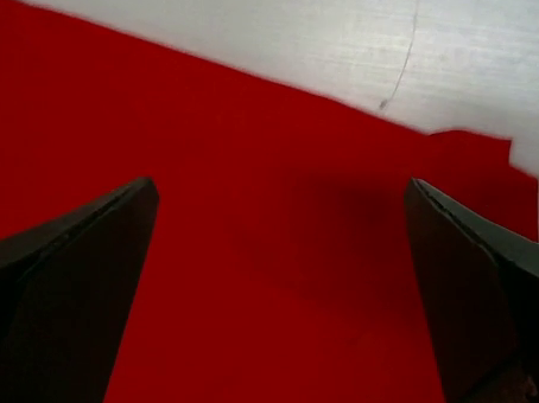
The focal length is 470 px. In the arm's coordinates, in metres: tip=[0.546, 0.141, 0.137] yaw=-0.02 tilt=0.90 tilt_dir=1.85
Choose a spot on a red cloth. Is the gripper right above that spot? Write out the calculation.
Red cloth: pixel (279, 304)
Where the gripper would land: (362, 157)
Offset right in the image ≈ -0.050 m
Offset up in the image ≈ -0.092 m
Image right, in the arm's axes = (cos(yaw), sin(yaw)) = (cos(-0.02), sin(-0.02)) = (1.000, -0.020)
Image up, in the arm's axes = (-sin(yaw), cos(yaw)) = (0.020, 1.000)
Move = offset right · image right + offset up · image up = -0.050 · (1.000, -0.020) + (-0.092) · (0.020, 1.000) = (-0.052, -0.091) m
Goal = tip + move = (0.546, 0.141) + (-0.052, -0.091) = (0.494, 0.050) m
Length of the move = √((-0.052)² + (-0.091)²) = 0.105 m
Lined up (within 0.02 m)? 0.105 ≥ 0.02, so no
